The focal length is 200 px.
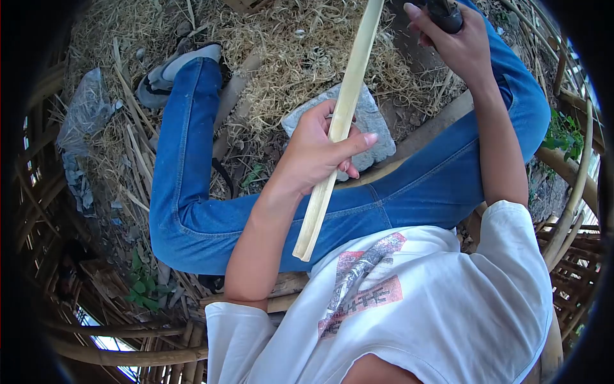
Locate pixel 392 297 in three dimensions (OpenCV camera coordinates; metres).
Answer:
(0.087, 0.107, 0.180)

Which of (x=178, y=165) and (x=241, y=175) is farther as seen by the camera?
(x=241, y=175)

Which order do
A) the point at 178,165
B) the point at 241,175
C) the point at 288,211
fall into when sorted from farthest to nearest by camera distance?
the point at 241,175 > the point at 178,165 > the point at 288,211

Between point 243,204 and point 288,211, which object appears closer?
point 288,211

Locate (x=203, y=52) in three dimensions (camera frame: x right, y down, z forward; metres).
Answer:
(-0.248, -0.331, 0.303)

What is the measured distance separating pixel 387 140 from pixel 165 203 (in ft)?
1.507

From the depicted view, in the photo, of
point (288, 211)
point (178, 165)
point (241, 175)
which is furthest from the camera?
point (241, 175)

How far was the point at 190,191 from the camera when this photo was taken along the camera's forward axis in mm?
304

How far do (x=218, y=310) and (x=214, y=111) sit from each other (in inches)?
14.76

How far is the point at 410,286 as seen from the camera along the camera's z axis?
0.184m

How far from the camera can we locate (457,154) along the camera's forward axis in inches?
9.97

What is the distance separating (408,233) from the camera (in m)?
0.282

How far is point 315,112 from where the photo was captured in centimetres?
21.7

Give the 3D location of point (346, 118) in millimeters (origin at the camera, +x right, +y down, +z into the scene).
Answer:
(41, -95, 219)

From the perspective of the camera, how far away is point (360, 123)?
1.249 feet

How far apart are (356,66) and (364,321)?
1.002 feet

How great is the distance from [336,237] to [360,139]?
0.630 ft

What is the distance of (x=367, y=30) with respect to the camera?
0.204 m

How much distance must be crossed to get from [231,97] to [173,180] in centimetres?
24.1

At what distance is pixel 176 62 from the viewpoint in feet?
0.961

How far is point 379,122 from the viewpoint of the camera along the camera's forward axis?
0.379m

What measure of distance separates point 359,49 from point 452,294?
324mm
